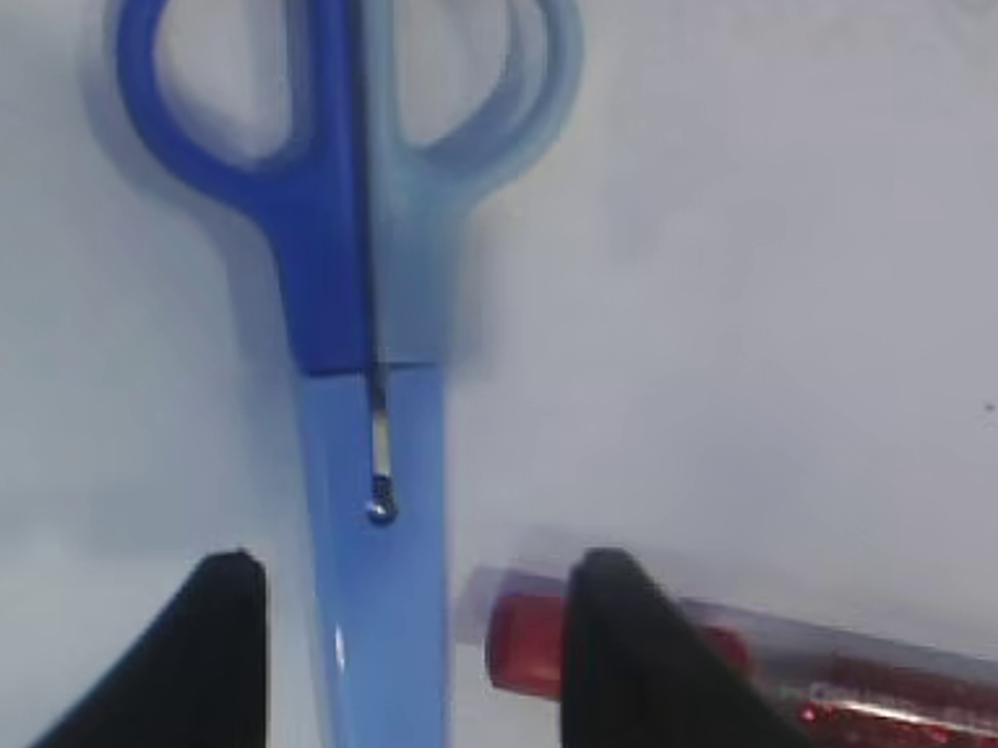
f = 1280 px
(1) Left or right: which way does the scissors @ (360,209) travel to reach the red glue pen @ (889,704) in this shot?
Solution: Right.
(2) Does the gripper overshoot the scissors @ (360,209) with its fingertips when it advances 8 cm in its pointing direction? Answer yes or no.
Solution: Yes.
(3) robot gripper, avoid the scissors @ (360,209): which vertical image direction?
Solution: Down.
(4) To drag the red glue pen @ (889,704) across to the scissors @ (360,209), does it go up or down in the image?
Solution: Up.
